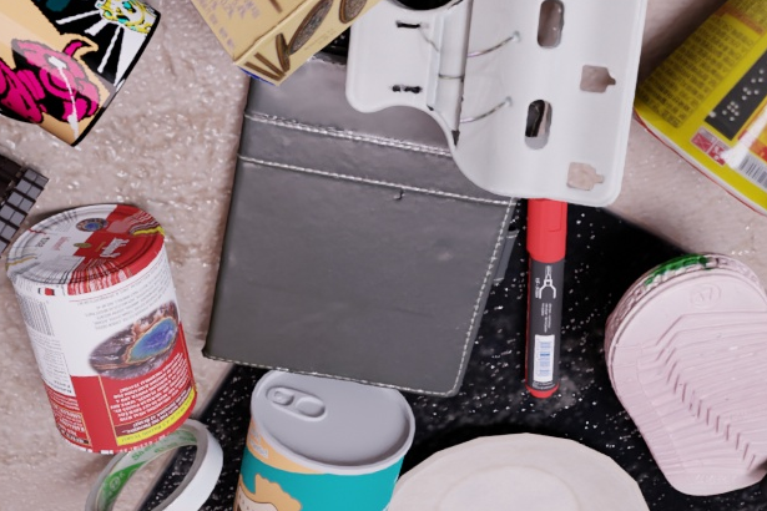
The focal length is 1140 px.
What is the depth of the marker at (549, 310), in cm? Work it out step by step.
Opposite edges: (546, 200), (545, 397)
Actual size across the view ≈ 11.9 cm
Size in the image = √((546 - 545)² + (397 - 200)²) = 197 px
Depth = focal length · actual size / size in the image = 1140 · 11.9 / 197 = 68.9 cm
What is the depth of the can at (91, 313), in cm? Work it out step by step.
Opposite edges: (69, 208), (144, 445)
Actual size across the view ≈ 14.3 cm
Size in the image = √((144 - 69)² + (445 - 208)²) = 249 px
Depth = focal length · actual size / size in the image = 1140 · 14.3 / 249 = 65.5 cm
